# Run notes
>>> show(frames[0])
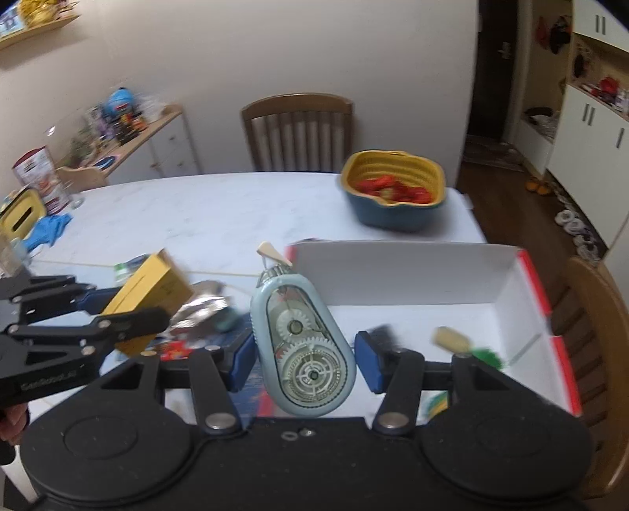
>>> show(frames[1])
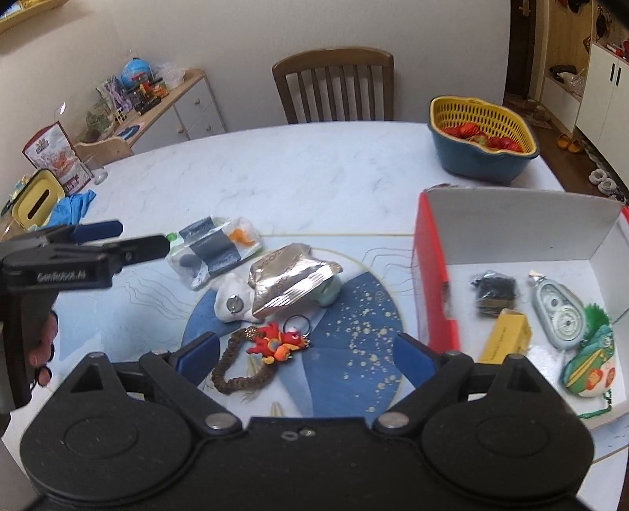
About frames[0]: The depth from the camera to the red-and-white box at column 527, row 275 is 27.0 centimeters.
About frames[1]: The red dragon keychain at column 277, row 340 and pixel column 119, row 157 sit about 79.2 centimeters from each other.
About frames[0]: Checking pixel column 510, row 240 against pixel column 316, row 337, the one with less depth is pixel column 316, row 337.
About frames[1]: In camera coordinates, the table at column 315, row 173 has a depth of 45.2 centimeters.
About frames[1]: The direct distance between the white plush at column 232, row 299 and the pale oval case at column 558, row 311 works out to 36.1 centimeters.
